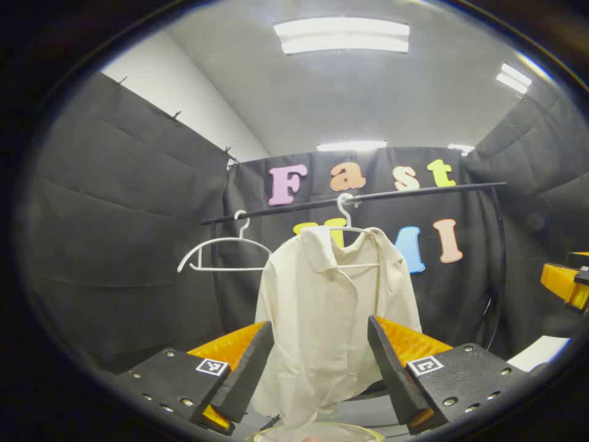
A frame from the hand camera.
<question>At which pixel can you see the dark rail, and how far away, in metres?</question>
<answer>column 417, row 192, 0.42 m</answer>
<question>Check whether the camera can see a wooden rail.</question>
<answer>No</answer>
